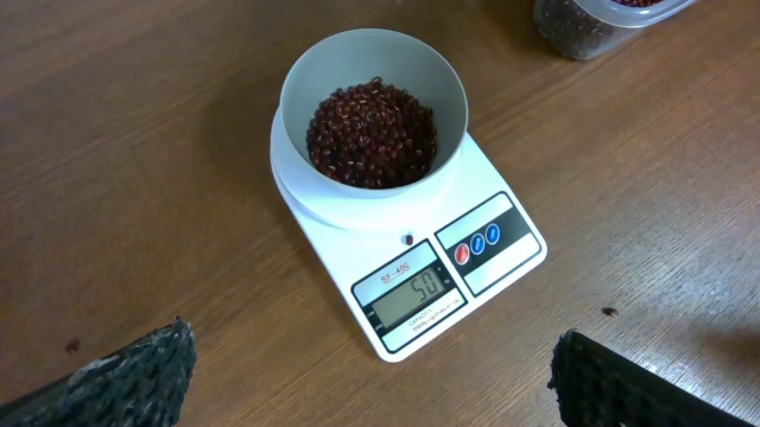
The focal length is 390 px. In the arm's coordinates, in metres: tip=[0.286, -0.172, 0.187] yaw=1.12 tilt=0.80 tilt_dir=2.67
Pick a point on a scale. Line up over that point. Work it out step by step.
Scale: pixel (462, 279)
Spot straight below the gripper: (369, 351)
Error right in the image ≈ 0.066 m
Error up in the image ≈ 0.051 m
Image right, in the arm's axes = (cos(yaw), sin(yaw)) = (cos(1.12), sin(1.12)) = (0.436, 0.900)
Image up, in the arm's axes = (-sin(yaw), cos(yaw)) = (-0.900, 0.436)
Move = error right * image right + error up * image up = 0.066 * (0.436, 0.900) + 0.051 * (-0.900, 0.436) = (-0.017, 0.082) m
Target = tip + move = (0.286, -0.172) + (-0.017, 0.082) = (0.269, -0.090) m
Distance to move = sqrt((-0.017)^2 + 0.082^2) = 0.084 m
Already lined up (within 0.02 m)? 0.084 >= 0.02, so no
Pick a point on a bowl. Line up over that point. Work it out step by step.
Bowl: pixel (297, 82)
Spot straight below the gripper: (369, 351)
Error right in the image ≈ -0.053 m
Error up in the image ≈ 0.168 m
Image right, in the arm's axes = (cos(yaw), sin(yaw)) = (cos(1.12), sin(1.12)) = (0.436, 0.900)
Image up, in the arm's axes = (-sin(yaw), cos(yaw)) = (-0.900, 0.436)
Move = error right * image right + error up * image up = -0.053 * (0.436, 0.900) + 0.168 * (-0.900, 0.436) = (-0.174, 0.026) m
Target = tip + move = (0.286, -0.172) + (-0.174, 0.026) = (0.112, -0.146) m
Distance to move = sqrt((-0.174)^2 + 0.026^2) = 0.176 m
Already lined up (within 0.02 m)? 0.176 >= 0.02, so no
